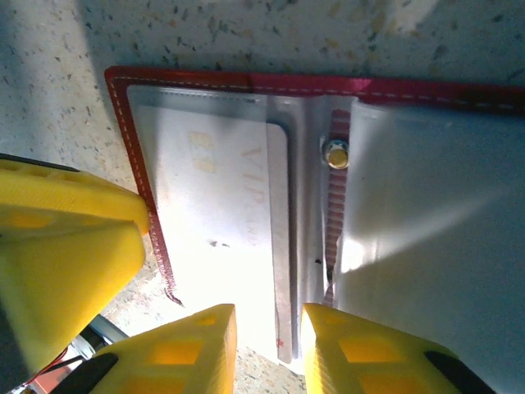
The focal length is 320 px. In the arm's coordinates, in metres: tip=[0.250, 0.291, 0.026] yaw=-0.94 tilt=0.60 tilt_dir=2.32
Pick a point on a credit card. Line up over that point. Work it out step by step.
Credit card: pixel (214, 189)
Spot straight below the gripper: (286, 298)
Error right in the picture ≈ -0.024 m
Error up in the picture ≈ 0.032 m
Picture right, in the arm's axes = (cos(yaw), sin(yaw)) = (cos(-0.94), sin(-0.94)) = (0.590, -0.808)
Picture up, in the arm's axes = (-sin(yaw), cos(yaw)) = (0.808, 0.590)
Move = error right * picture right + error up * picture up = -0.024 * (0.590, -0.808) + 0.032 * (0.808, 0.590) = (0.012, 0.038) m
Target = tip + move = (0.250, 0.291) + (0.012, 0.038) = (0.262, 0.329) m
Distance to move = sqrt(0.012^2 + 0.038^2) = 0.040 m
Lined up to begin with (within 0.02 m)? 0.040 >= 0.02, so no
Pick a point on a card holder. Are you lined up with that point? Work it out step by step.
Card holder: pixel (247, 82)
Spot straight below the gripper: (286, 298)
Error right in the picture ≈ -0.013 m
Error up in the picture ≈ 0.062 m
Picture right, in the arm's axes = (cos(yaw), sin(yaw)) = (cos(-0.94), sin(-0.94)) = (0.590, -0.808)
Picture up, in the arm's axes = (-sin(yaw), cos(yaw)) = (0.808, 0.590)
Move = error right * picture right + error up * picture up = -0.013 * (0.590, -0.808) + 0.062 * (0.808, 0.590) = (0.042, 0.047) m
Target = tip + move = (0.250, 0.291) + (0.042, 0.047) = (0.292, 0.338) m
Distance to move = sqrt(0.042^2 + 0.047^2) = 0.063 m
Lined up (within 0.02 m)? 0.063 >= 0.02, so no
